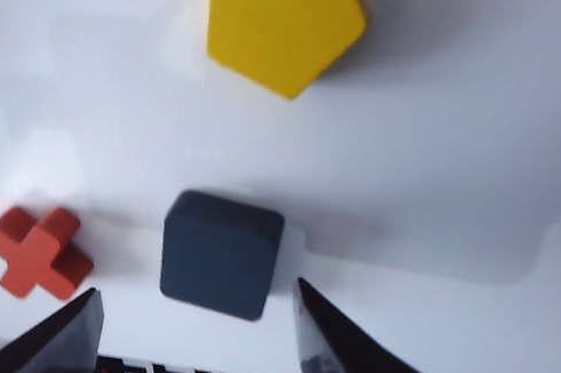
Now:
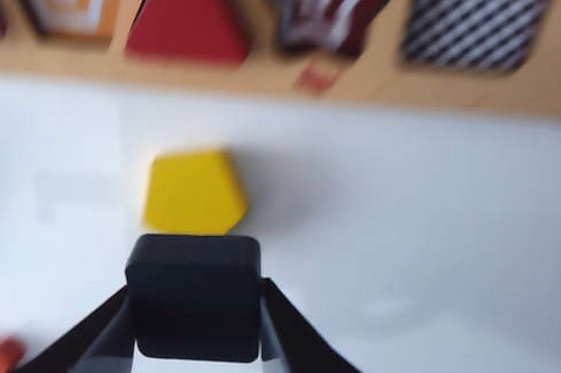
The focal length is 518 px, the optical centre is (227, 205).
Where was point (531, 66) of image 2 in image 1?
out of view
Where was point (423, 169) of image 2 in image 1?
out of view
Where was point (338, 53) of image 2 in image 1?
out of view
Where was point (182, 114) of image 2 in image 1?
out of view
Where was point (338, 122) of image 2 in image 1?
out of view
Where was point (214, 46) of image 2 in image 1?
out of view
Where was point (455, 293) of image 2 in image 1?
out of view
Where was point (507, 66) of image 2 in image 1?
out of view
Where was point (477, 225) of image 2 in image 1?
out of view
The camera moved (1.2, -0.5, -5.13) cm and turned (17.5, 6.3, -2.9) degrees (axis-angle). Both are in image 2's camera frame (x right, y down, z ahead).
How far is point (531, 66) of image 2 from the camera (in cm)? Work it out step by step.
Match in image 1: out of view, so can't triangulate
Estimated depth: about 14.9 cm
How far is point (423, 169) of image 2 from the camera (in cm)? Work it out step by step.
Match in image 1: out of view, so can't triangulate
Estimated depth: about 17.1 cm
